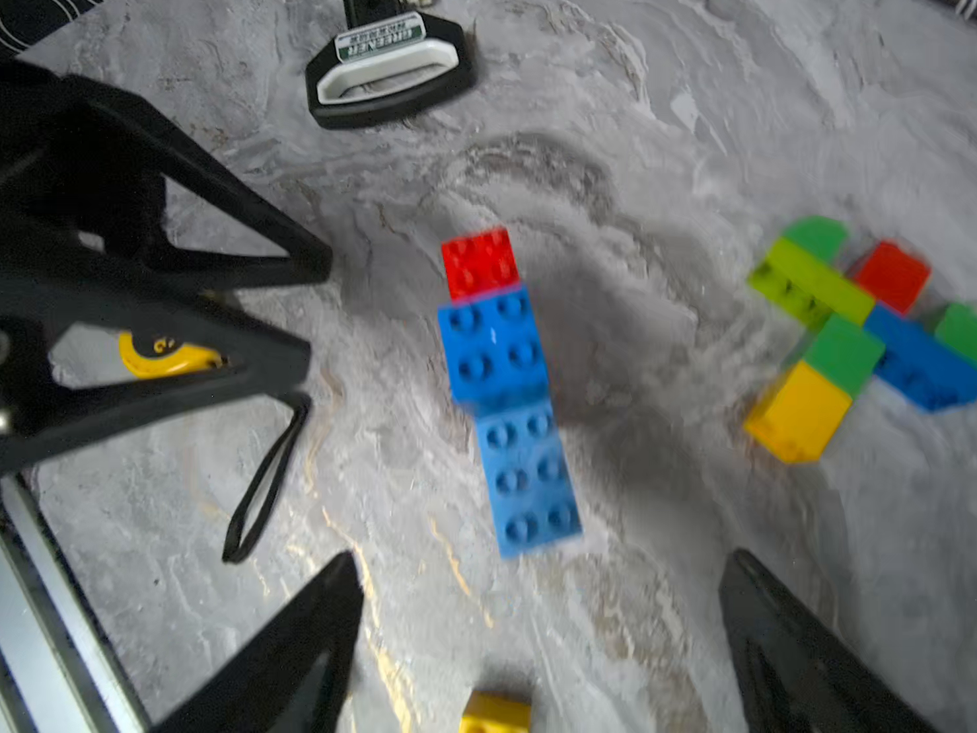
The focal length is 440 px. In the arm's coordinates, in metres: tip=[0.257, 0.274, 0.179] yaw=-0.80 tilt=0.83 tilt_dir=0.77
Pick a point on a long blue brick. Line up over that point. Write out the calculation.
Long blue brick: at (527, 481)
Going straight down, the gripper lands at: (545, 554)
Offset right in the image ≈ -0.008 m
Offset up in the image ≈ 0.023 m
Image right, in the arm's axes = (cos(yaw), sin(yaw)) = (cos(-0.80), sin(-0.80)) = (0.697, -0.717)
Image up, in the arm's axes = (-sin(yaw), cos(yaw)) = (0.717, 0.697)
Move = offset right × image right + offset up × image up = -0.008 × (0.697, -0.717) + 0.023 × (0.717, 0.697) = (0.011, 0.022) m
Goal = tip + move = (0.257, 0.274) + (0.011, 0.022) = (0.268, 0.296) m
Length of the move = √(0.011² + 0.022²) = 0.025 m
Already lined up (within 0.02 m)? 0.025 ≥ 0.02, so no
